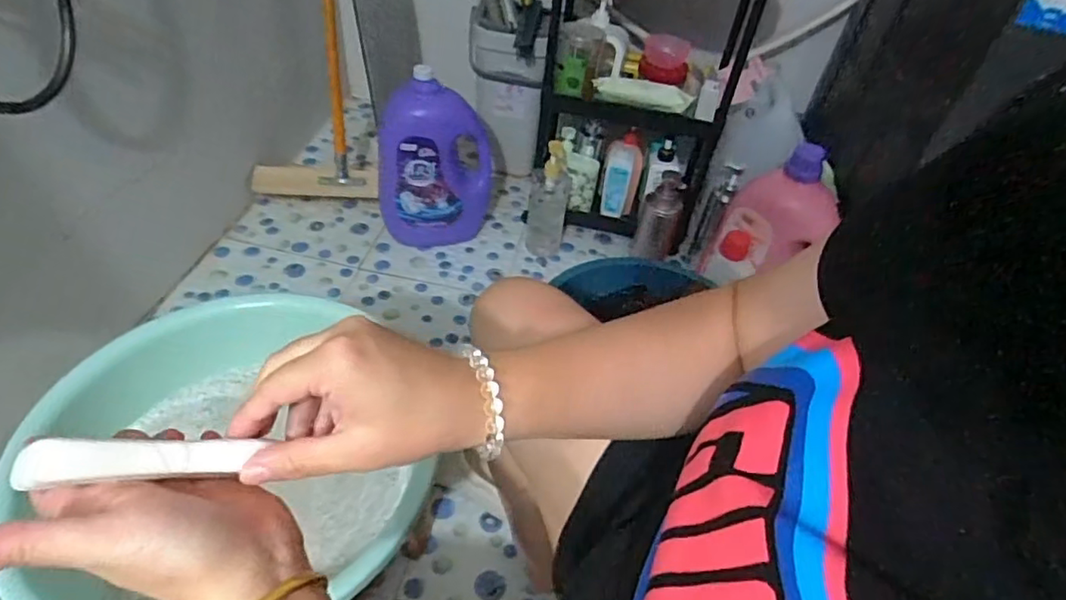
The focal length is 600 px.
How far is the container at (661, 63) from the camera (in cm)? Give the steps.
Edge pixels: (640, 58), (688, 69)
Actual size: about 9.8 cm
Size in pixels = sqrt((688 - 640)^2 + (69 - 58)^2) = 49 px
Depth = focal length * actual size / size in pixels = 600 * 9.8 / 49 = 120.0 cm
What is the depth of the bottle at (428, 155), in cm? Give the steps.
Edge pixels: (425, 65), (429, 248)
Actual size: about 37.2 cm
Size in pixels = sqrt((429 - 425)^2 + (248 - 65)^2) = 183 px
Depth = focal length * actual size / size in pixels = 600 * 37.2 / 183 = 122.0 cm
